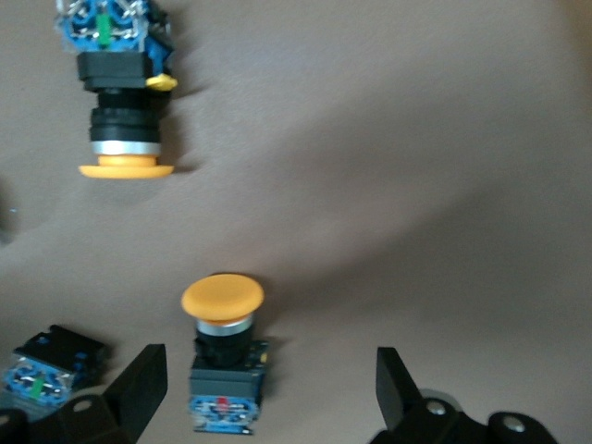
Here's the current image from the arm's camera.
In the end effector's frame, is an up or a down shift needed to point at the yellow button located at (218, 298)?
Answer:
up
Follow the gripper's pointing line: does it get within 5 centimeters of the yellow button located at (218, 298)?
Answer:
yes
